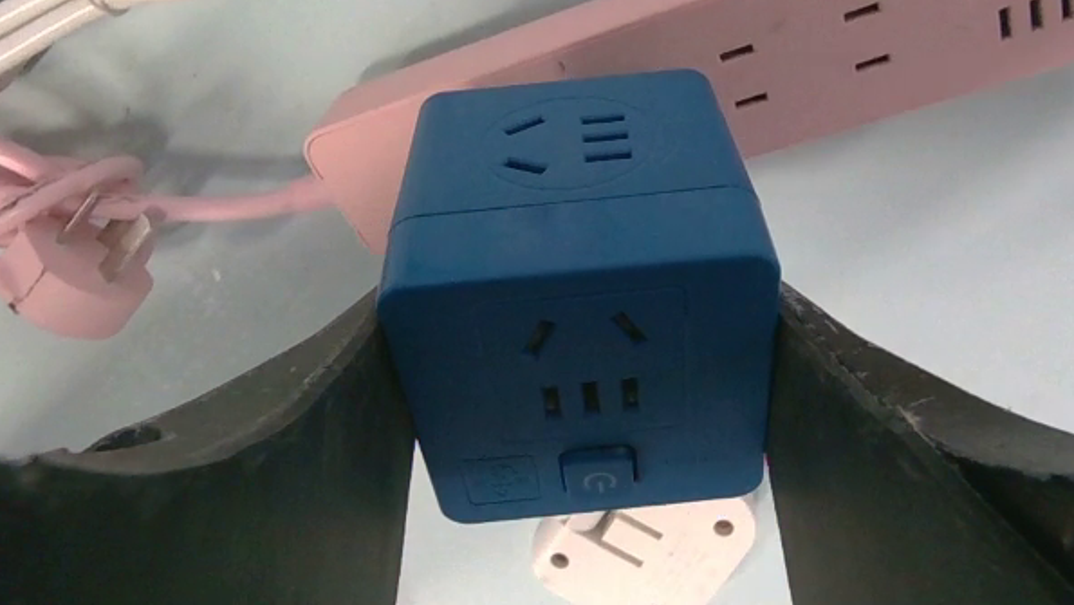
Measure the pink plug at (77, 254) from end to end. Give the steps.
True size ~ 3.7 cm
Edges: (59, 332), (91, 200)
Size in pixels = sqrt((91 - 59)**2 + (332 - 200)**2) = 136 px
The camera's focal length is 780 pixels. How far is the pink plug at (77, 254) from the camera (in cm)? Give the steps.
Depth = focal length * true size / size in pixels = 780 * 3.7 / 136 = 21.2 cm
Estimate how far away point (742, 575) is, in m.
0.255
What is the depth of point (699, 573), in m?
0.239
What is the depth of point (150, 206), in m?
0.222
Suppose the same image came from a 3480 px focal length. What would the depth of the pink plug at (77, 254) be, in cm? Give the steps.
Depth = focal length * true size / size in pixels = 3480 * 3.7 / 136 = 94.7 cm
